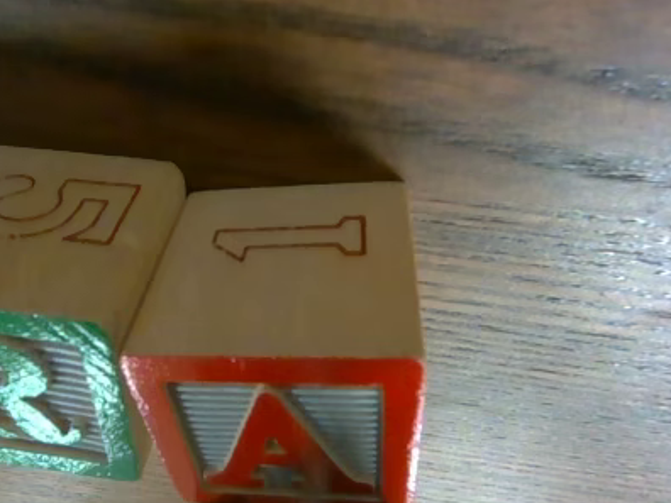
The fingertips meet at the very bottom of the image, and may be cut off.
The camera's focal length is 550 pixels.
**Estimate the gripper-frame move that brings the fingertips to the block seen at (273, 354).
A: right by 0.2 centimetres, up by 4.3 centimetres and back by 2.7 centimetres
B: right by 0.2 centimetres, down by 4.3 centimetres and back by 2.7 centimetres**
A

